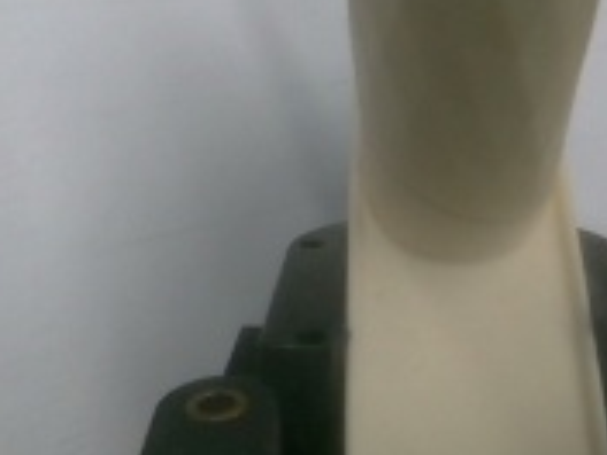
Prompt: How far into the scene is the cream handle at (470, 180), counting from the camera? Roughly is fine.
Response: Approx. 0.09 m.

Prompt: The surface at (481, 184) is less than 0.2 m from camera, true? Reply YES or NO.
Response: YES.

